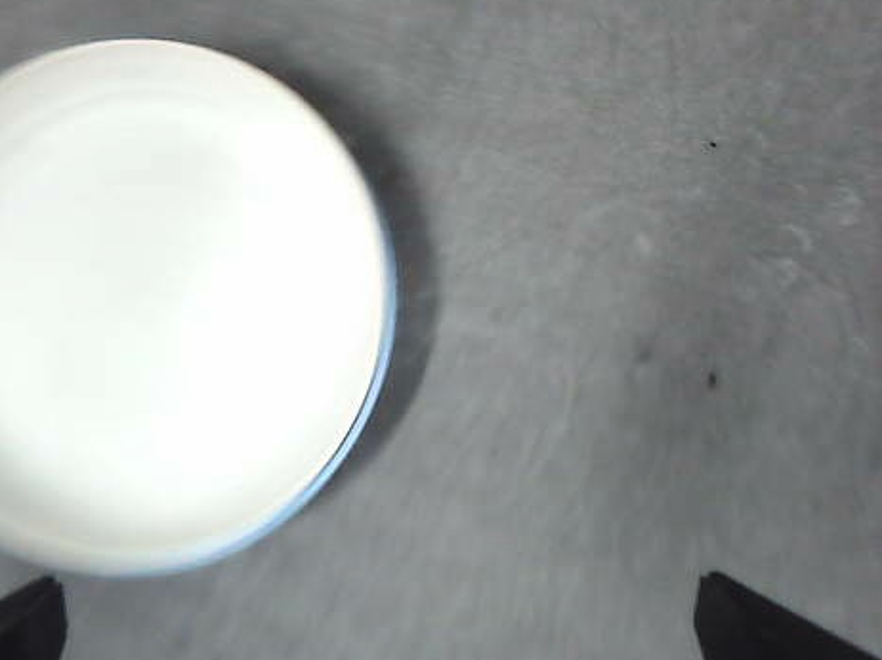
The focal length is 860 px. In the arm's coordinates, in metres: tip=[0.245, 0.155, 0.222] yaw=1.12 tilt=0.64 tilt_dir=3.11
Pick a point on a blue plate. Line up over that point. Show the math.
Blue plate: at (363, 407)
Where the gripper would land: (536, 586)
Offset right in the image: about -0.056 m
Offset up in the image: about 0.062 m
Image right, in the arm's axes = (cos(yaw), sin(yaw)) = (cos(1.12), sin(1.12)) = (0.436, 0.900)
Image up, in the arm's axes = (-sin(yaw), cos(yaw)) = (-0.900, 0.436)
Move = offset right * image right + offset up * image up = -0.056 * (0.436, 0.900) + 0.062 * (-0.900, 0.436) = (-0.080, -0.023) m
New position = tip + move = (0.245, 0.155) + (-0.080, -0.023) = (0.165, 0.132) m
Distance to move = sqrt((-0.080)^2 + (-0.023)^2) = 0.083 m
Lined up to begin with (within 0.02 m)? 0.083 >= 0.02, so no
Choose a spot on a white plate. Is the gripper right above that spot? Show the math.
White plate: at (126, 306)
Where the gripper would land: (536, 586)
Offset right in the image: about -0.158 m
Offset up in the image: about 0.109 m
Image right, in the arm's axes = (cos(yaw), sin(yaw)) = (cos(1.12), sin(1.12)) = (0.436, 0.900)
Image up, in the arm's axes = (-sin(yaw), cos(yaw)) = (-0.900, 0.436)
Move = offset right * image right + offset up * image up = -0.158 * (0.436, 0.900) + 0.109 * (-0.900, 0.436) = (-0.167, -0.095) m
New position = tip + move = (0.245, 0.155) + (-0.167, -0.095) = (0.078, 0.060) m
Distance to move = sqrt((-0.167)^2 + (-0.095)^2) = 0.192 m
Lined up (within 0.02 m)? 0.192 >= 0.02, so no
